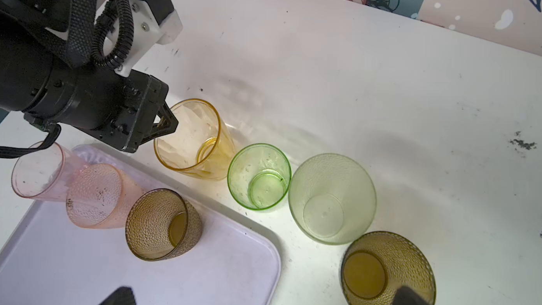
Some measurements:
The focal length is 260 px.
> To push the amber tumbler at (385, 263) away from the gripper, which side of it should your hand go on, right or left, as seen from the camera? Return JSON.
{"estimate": "left"}
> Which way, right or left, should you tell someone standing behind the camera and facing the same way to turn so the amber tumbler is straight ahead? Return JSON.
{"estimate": "right"}
